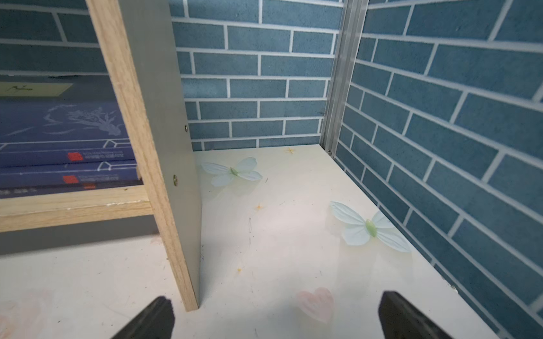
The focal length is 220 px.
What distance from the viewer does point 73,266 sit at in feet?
0.738

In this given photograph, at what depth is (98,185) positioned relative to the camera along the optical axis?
15.9 cm

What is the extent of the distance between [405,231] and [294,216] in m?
0.202

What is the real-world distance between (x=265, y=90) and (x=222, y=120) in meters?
0.111

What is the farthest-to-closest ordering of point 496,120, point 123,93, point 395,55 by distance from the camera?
point 395,55 → point 496,120 → point 123,93

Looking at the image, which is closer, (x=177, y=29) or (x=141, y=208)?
(x=141, y=208)

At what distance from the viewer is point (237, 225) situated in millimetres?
295

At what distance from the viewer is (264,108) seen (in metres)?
0.491

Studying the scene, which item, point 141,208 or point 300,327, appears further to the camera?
point 300,327

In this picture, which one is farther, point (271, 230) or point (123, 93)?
point (271, 230)

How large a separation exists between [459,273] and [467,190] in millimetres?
106

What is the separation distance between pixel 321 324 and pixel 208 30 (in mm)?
446

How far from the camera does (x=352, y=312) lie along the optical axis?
0.695ft

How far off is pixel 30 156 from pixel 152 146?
104 mm

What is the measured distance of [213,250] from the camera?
0.843ft

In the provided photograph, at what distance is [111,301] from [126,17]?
22.5cm

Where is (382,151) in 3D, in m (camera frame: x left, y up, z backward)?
(-0.205, 0.030, -0.403)

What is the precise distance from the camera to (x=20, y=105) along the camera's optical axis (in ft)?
0.489

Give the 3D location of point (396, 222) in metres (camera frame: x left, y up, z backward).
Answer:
(-0.221, -0.089, -0.385)

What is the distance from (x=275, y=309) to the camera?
0.208 m

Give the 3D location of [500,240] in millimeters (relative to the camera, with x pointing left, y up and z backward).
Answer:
(-253, -73, -240)

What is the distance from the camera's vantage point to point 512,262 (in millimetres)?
231

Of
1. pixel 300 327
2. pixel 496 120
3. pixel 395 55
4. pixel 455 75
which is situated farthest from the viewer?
pixel 395 55
